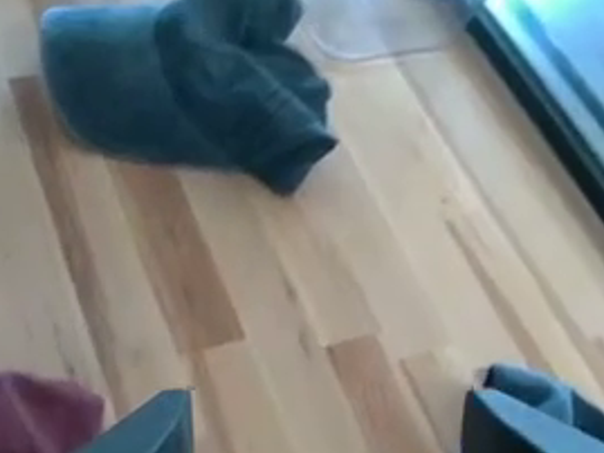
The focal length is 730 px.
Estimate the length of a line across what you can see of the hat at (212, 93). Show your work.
True size: about 18.3 cm
Edge pixels: (63, 119), (317, 75)
Size in pixels = sqrt((317 - 63)^2 + (119 - 75)^2) = 258 px
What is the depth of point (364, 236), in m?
0.502
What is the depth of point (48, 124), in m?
0.481
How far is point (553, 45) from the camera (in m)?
2.460
